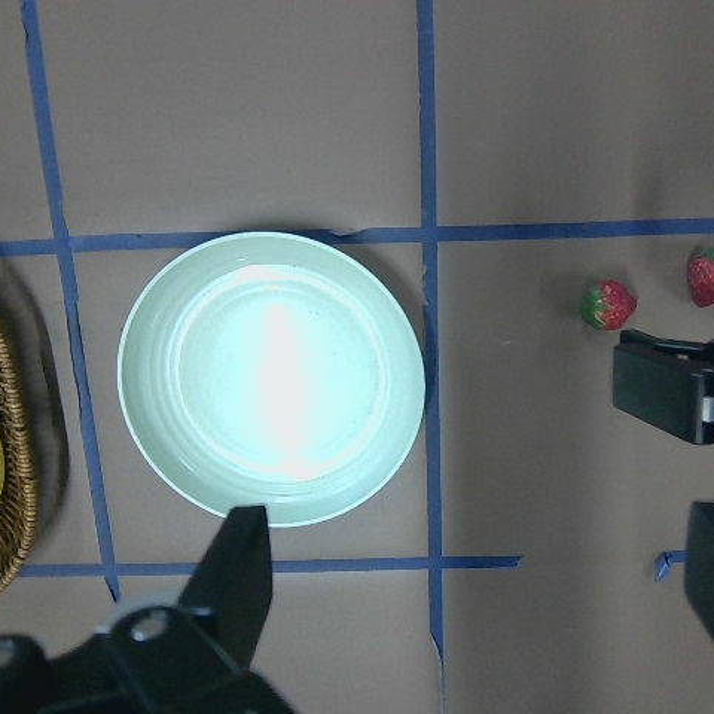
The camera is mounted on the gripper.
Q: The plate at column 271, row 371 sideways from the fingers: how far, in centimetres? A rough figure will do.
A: Left 12 cm.
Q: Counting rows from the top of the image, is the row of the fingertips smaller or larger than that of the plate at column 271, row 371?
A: Larger.
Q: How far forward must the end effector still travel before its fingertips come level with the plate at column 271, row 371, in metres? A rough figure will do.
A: 0.30 m.
